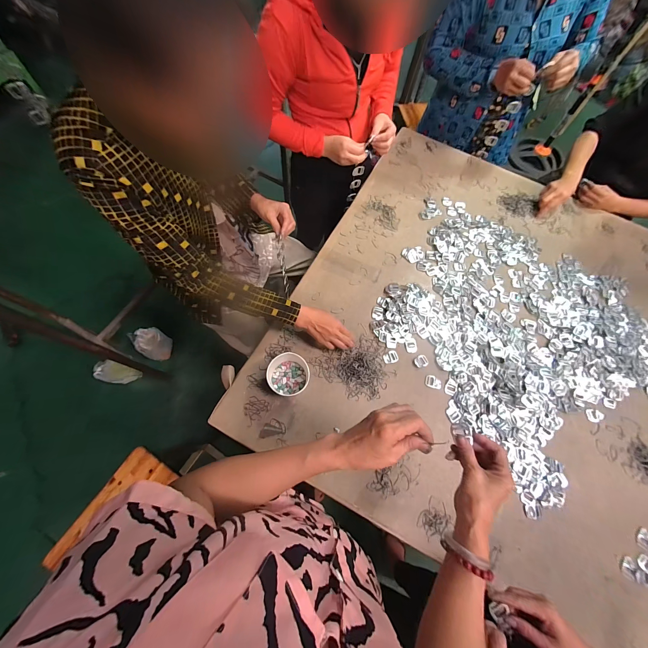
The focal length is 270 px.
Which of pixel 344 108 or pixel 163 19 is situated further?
pixel 344 108

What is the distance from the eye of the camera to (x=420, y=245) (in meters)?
0.843

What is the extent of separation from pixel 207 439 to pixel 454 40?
1664 mm

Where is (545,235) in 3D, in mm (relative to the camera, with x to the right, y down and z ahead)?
(722, -289, 888)

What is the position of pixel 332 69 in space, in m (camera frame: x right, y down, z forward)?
(0.020, -0.593, 0.634)

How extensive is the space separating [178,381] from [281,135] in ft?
4.129

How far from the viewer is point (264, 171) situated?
4.995 feet

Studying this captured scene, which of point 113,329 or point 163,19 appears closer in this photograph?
point 163,19

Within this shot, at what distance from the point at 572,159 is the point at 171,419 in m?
1.992

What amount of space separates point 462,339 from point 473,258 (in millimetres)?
282

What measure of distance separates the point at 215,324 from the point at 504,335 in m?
0.874

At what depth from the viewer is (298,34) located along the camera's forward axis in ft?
1.889

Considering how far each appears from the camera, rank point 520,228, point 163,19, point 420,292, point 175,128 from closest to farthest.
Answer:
point 163,19
point 175,128
point 420,292
point 520,228

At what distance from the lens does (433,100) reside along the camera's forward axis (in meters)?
1.023

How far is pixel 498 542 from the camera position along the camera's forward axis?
57.8 centimetres

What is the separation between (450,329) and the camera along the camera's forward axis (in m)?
0.742

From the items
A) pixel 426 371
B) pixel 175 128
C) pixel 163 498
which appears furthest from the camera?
pixel 426 371

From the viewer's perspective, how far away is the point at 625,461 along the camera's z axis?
25.73 inches

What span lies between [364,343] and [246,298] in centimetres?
32.0

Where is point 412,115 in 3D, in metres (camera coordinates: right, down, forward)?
(0.432, -1.022, 1.334)

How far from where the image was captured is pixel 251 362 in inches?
26.29

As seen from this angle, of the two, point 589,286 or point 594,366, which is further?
point 589,286

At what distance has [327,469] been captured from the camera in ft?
1.170
